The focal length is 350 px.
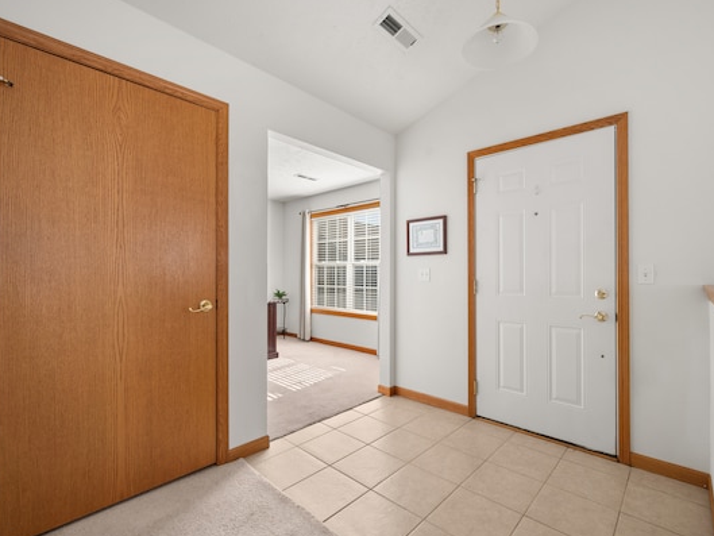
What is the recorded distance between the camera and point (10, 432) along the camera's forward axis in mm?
1652

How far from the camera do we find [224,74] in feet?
7.75

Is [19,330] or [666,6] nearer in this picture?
[19,330]

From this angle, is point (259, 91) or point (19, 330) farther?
point (259, 91)

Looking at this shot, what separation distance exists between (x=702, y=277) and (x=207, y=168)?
3.06 meters

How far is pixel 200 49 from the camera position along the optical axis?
225 cm

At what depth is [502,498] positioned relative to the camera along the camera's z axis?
6.15 feet

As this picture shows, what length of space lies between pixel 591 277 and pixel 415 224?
1568mm

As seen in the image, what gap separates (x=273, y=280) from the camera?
7302mm

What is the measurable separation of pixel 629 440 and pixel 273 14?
346 cm

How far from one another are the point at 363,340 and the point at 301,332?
1529 millimetres

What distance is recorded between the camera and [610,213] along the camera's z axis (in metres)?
2.25

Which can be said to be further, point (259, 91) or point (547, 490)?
point (259, 91)

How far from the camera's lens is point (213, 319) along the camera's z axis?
2302 millimetres

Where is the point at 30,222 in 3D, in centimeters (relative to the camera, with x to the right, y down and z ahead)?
(-149, -21, 171)

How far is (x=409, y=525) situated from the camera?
171 centimetres

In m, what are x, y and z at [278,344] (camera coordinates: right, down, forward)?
(-1.35, 1.36, 6.29)

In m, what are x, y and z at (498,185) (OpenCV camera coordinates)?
(1.15, -0.66, 2.79)

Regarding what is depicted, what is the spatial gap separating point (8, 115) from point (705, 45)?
11.9 feet

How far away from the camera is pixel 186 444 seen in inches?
86.1

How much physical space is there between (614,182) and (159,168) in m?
2.84
